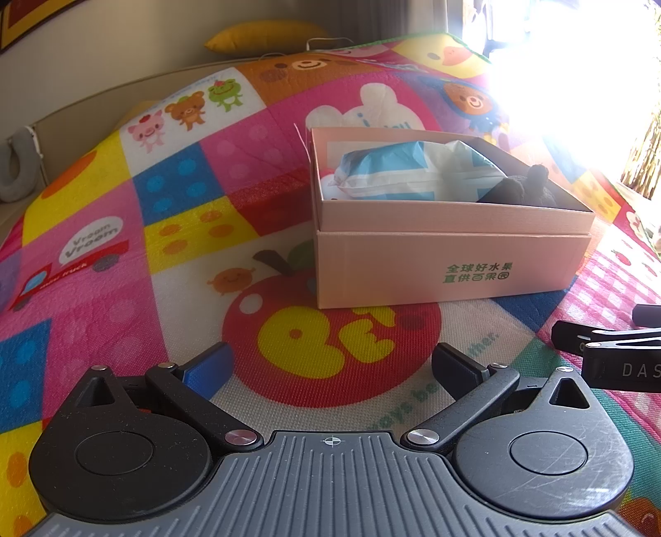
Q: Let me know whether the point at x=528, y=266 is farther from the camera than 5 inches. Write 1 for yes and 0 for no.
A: 1
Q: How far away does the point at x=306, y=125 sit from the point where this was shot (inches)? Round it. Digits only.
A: 14
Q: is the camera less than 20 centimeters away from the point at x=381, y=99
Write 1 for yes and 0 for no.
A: 0
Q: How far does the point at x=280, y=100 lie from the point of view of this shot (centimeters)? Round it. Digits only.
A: 35
